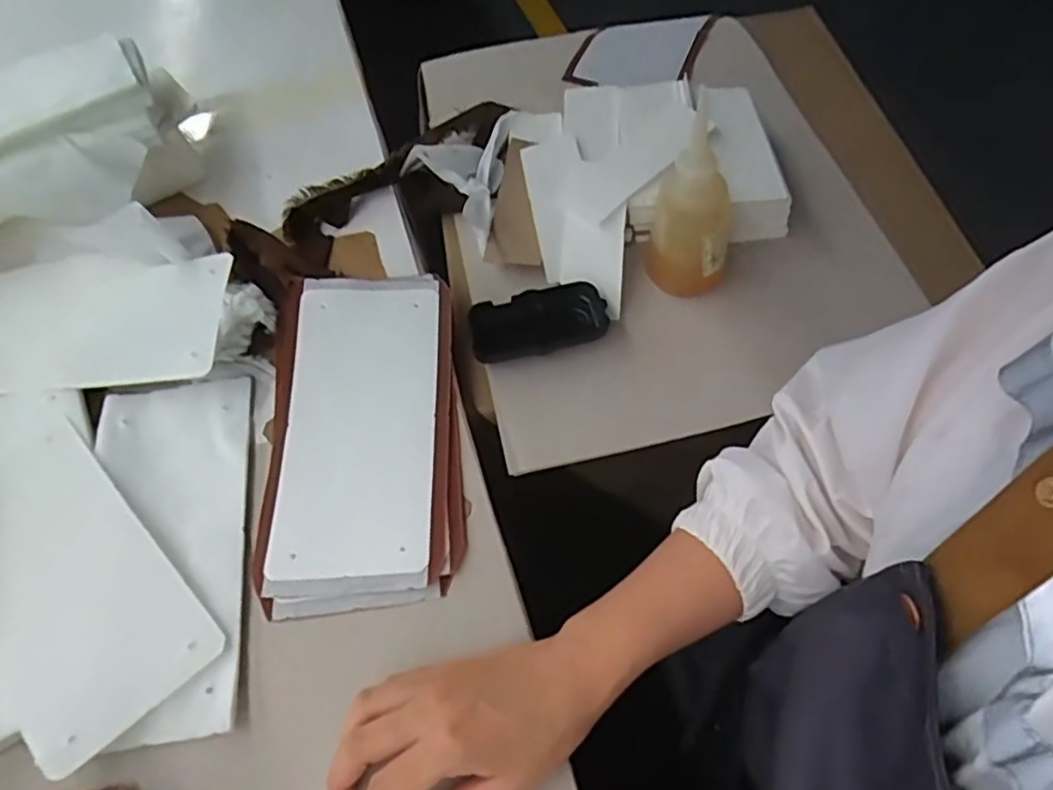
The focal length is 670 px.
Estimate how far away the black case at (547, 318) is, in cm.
55.5
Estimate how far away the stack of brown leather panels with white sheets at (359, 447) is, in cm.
49.7
